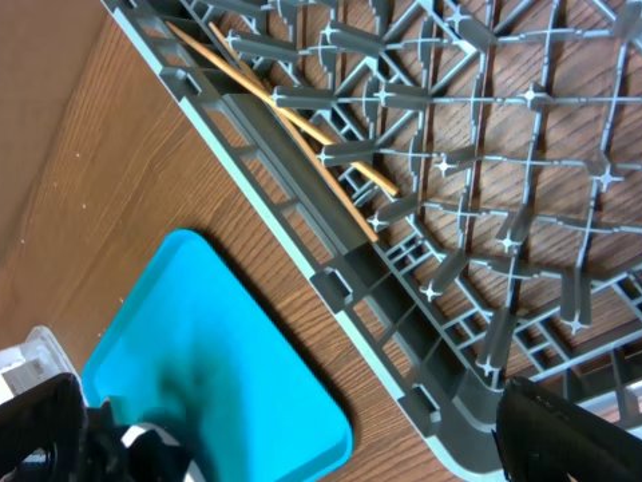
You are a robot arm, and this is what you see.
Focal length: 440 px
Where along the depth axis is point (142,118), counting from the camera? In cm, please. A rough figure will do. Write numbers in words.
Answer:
forty-eight centimetres
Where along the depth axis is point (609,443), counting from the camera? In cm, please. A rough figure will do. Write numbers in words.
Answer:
seven centimetres
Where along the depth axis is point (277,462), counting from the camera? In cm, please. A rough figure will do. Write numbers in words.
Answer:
fifty centimetres
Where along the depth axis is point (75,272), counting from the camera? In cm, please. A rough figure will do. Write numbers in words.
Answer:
sixty-two centimetres
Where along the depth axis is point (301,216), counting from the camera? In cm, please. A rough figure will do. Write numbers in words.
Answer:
thirty-five centimetres
